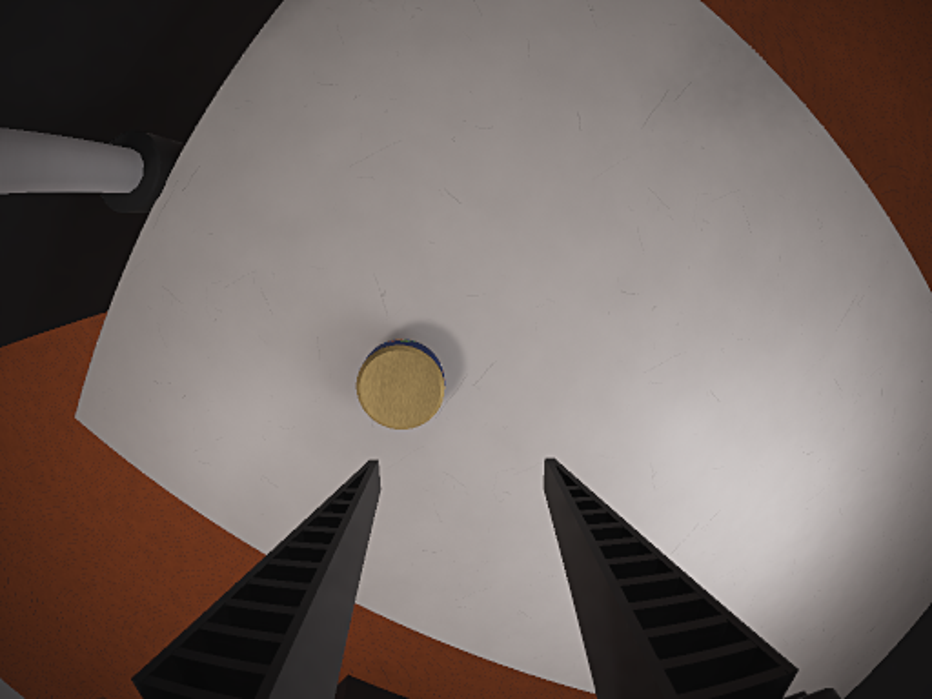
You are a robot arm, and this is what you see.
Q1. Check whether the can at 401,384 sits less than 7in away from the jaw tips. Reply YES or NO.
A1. NO

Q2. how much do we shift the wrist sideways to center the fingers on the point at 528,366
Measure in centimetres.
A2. right: 7.0cm

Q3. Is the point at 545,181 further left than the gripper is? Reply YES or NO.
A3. NO

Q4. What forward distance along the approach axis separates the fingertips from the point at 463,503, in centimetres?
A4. about 32.3cm

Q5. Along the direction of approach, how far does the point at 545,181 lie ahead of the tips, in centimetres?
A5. about 31.8cm

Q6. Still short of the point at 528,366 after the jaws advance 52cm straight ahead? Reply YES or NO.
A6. NO

